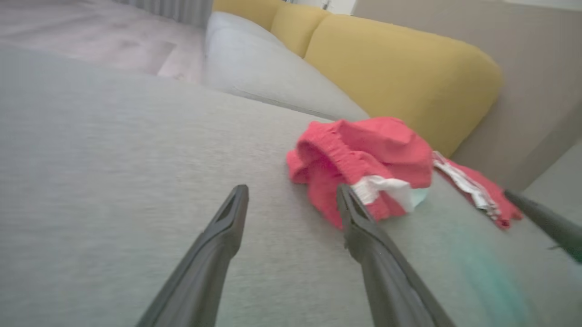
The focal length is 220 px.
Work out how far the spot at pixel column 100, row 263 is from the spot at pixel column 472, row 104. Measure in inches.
38.1 inches.
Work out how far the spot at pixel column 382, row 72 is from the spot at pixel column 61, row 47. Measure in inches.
64.2 inches.
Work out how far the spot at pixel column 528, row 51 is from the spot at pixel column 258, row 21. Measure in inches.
93.9 inches.
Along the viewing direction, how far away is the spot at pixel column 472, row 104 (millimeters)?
718 millimeters.
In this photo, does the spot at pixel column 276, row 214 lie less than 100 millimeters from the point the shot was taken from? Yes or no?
No.
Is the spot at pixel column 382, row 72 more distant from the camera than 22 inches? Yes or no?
Yes.
